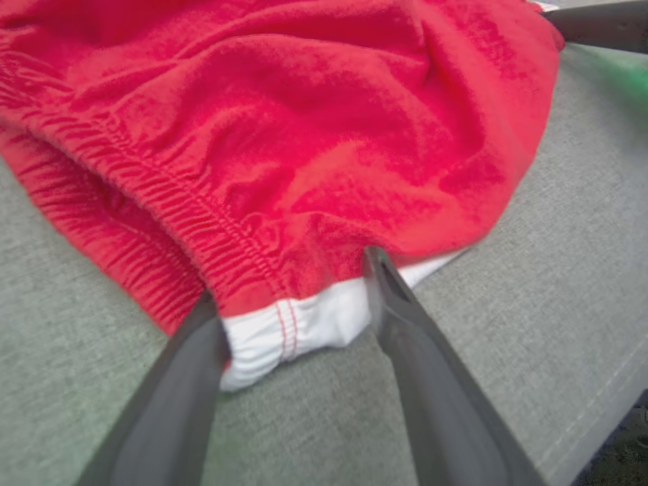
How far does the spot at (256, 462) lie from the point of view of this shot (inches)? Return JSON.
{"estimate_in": 3.8}
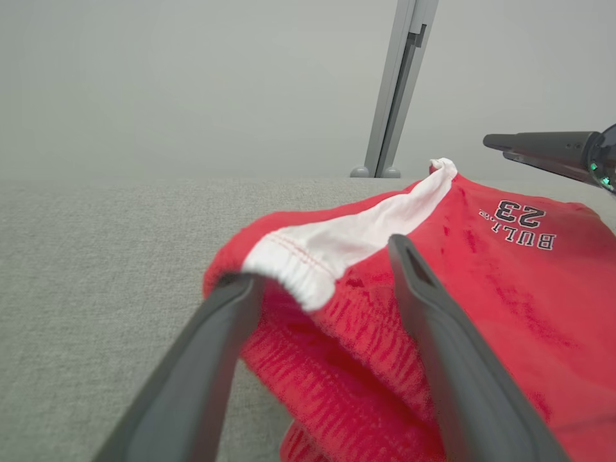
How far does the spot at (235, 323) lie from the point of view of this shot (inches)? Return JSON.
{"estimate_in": 3.0}
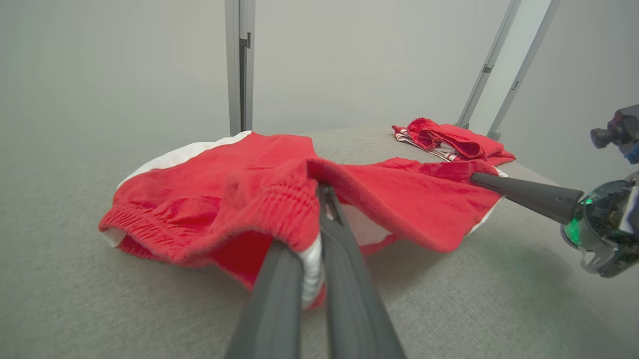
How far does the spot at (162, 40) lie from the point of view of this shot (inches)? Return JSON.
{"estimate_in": 20.0}
